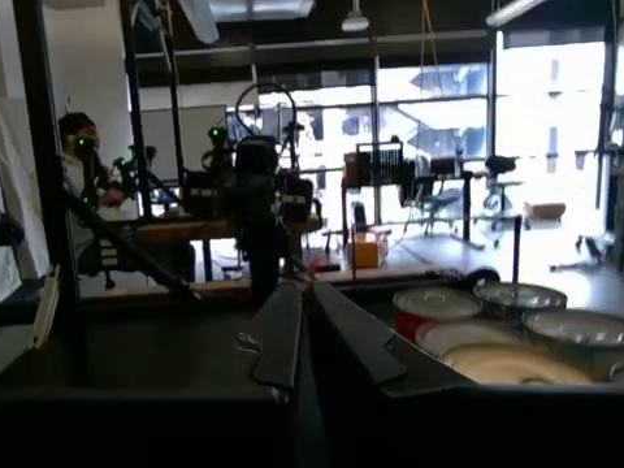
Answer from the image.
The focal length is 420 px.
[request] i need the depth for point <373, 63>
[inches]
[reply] Roughly 187.2 inches.
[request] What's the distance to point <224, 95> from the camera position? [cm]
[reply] Roughly 483.8 centimeters.
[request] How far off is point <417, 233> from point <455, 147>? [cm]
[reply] Roughly 108.9 centimeters.
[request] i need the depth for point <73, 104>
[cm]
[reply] Roughly 392.0 centimeters.
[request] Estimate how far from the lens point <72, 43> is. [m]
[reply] Roughly 3.881 meters.
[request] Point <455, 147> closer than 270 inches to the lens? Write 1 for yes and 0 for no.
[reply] 1
